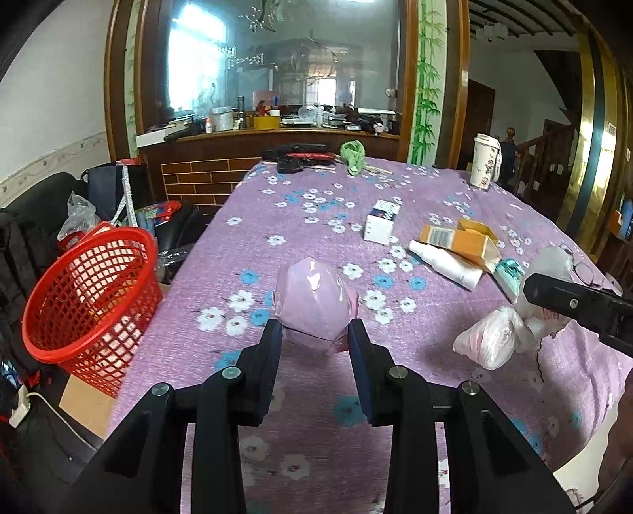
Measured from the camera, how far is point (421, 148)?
3.355ft

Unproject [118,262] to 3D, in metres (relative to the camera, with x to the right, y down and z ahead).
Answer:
(-0.279, -0.001, 0.264)

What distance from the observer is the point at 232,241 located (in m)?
0.31

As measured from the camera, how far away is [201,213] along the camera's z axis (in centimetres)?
104.1

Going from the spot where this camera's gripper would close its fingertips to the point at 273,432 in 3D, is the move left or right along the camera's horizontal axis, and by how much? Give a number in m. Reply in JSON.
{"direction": "left", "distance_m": 0.026}

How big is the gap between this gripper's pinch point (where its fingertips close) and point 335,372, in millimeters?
64

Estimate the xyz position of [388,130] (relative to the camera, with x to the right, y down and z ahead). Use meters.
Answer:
(0.309, -0.559, 0.884)

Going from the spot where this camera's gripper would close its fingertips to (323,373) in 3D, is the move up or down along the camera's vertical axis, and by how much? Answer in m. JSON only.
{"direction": "down", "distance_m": 0.048}

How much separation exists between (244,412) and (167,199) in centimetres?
128.2

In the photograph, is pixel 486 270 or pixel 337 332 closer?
pixel 337 332

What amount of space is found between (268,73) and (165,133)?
52.5 cm

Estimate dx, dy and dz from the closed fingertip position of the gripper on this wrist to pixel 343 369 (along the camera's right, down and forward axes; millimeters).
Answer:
(22, 46, 42)

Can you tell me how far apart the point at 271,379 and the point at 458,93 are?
1.20 meters

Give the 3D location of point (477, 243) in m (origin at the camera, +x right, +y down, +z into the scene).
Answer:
(0.172, -0.021, 0.215)

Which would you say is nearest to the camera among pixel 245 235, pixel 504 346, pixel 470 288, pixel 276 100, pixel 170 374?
pixel 504 346

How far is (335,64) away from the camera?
31.76 inches

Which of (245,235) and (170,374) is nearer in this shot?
(170,374)

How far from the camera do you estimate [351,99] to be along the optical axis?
2.975ft

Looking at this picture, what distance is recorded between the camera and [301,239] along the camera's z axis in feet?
1.05

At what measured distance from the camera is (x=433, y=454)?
41 mm

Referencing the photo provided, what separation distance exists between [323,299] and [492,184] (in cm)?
96.2

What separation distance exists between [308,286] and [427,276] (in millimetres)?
201

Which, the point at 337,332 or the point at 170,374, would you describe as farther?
the point at 170,374

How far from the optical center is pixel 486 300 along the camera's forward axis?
235 millimetres

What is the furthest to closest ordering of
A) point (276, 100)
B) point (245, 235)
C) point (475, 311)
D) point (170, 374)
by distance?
point (276, 100) → point (245, 235) → point (475, 311) → point (170, 374)

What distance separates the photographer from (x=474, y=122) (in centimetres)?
335.3

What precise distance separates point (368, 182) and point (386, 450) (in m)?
0.54
